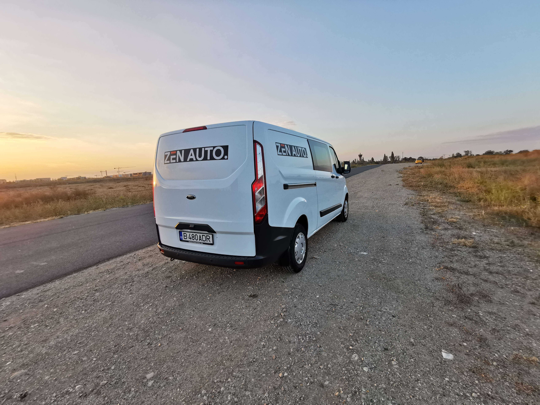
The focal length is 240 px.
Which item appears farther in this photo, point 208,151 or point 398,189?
point 398,189

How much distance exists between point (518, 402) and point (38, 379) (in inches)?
136

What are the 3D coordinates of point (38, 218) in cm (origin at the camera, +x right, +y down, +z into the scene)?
(-877, 59, 905)

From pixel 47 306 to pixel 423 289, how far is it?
4.70 meters

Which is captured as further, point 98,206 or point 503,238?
point 98,206

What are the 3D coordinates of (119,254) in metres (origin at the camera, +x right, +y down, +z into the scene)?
(-2.99, 1.03, 4.73)

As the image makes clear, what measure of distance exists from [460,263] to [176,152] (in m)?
4.50

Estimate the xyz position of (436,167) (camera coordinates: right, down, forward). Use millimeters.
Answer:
(16124, -3348, 23188)

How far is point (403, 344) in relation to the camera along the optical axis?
2094mm

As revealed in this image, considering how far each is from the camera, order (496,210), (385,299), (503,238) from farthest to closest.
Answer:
(496,210)
(503,238)
(385,299)

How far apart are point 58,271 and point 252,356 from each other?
3967 mm

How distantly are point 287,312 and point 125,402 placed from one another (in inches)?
61.1

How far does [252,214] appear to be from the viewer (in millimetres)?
2820

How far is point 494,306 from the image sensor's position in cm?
257

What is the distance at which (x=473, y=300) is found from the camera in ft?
8.85

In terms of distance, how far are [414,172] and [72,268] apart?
1030 inches

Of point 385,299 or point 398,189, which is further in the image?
point 398,189

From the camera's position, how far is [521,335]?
2.12 metres

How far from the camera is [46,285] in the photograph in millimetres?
3570

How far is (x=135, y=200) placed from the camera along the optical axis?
12.4 meters

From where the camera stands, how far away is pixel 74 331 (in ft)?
8.16

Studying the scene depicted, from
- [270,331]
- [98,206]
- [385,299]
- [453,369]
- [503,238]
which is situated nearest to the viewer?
[453,369]

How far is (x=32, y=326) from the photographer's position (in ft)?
8.47
